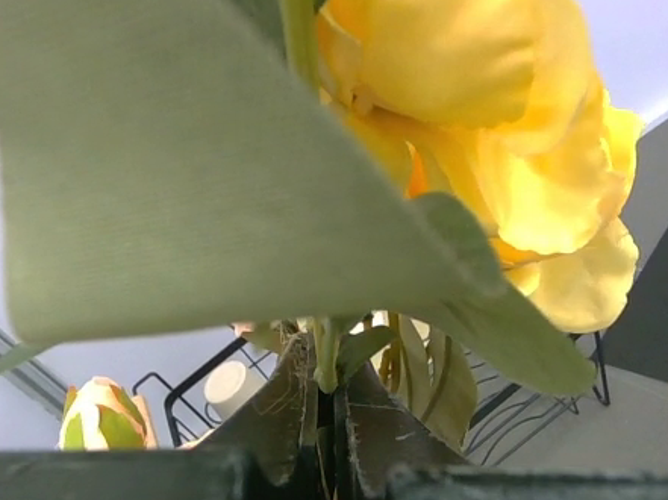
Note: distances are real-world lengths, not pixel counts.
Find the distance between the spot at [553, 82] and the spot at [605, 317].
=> 5.2 centimetres
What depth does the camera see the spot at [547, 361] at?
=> 10.7 centimetres
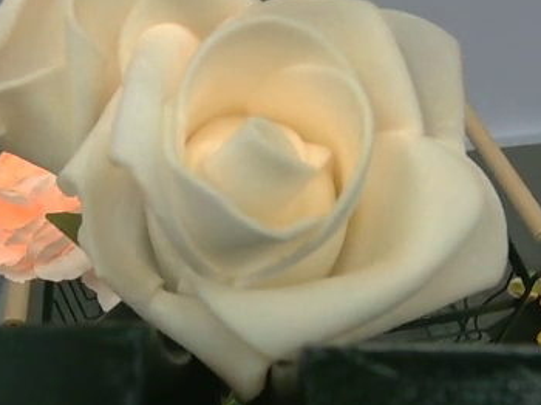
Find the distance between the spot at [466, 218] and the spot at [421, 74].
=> 2.1 centimetres
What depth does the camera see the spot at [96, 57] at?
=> 7.6 centimetres
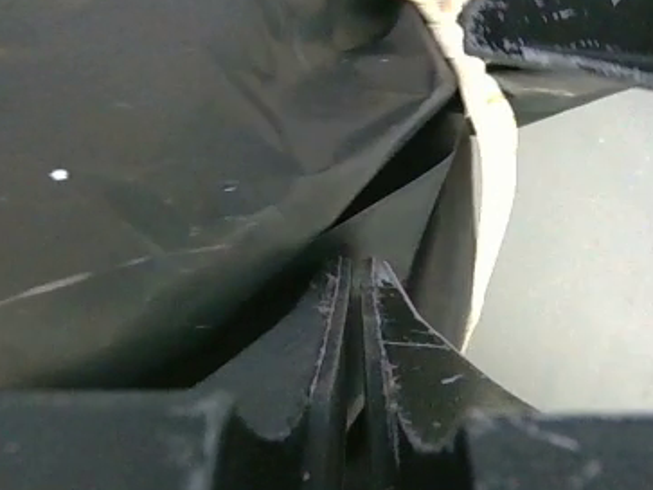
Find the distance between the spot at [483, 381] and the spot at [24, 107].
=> 12.9 centimetres
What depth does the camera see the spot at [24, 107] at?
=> 16.4 centimetres
